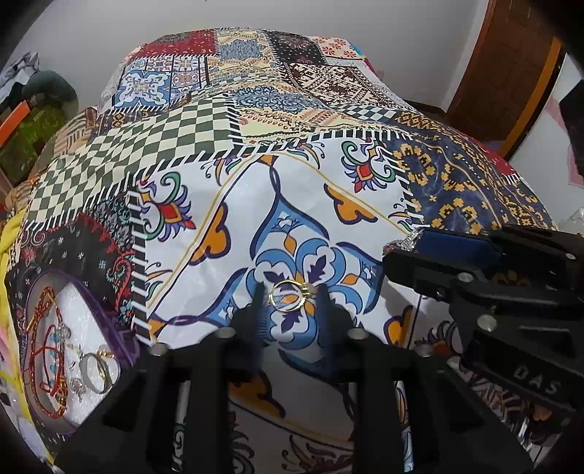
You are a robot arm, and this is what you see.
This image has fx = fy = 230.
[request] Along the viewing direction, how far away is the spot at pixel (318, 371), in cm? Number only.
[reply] 9.9
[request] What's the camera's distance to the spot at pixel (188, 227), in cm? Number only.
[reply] 12.8
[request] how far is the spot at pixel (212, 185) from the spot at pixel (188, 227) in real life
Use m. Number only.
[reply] 0.029
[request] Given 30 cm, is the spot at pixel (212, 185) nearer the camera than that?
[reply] yes
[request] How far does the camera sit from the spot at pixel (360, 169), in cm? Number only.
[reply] 15.7
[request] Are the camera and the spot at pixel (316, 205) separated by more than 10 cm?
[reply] yes
